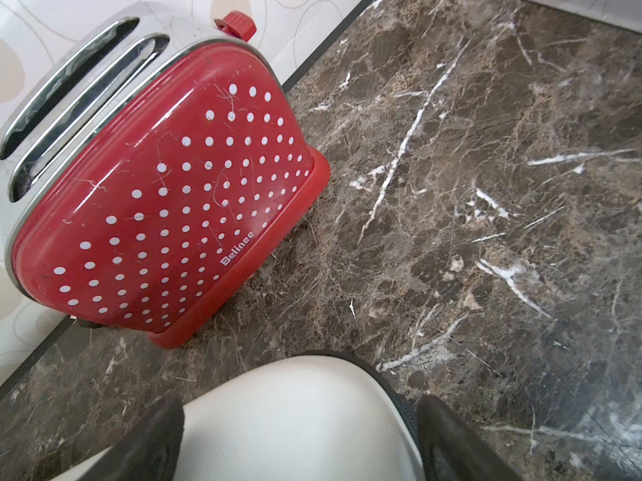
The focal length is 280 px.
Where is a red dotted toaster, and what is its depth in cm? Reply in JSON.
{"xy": [159, 172], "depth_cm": 19.6}
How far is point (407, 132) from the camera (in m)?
0.337
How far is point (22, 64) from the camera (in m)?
0.253
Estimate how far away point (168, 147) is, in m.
0.192
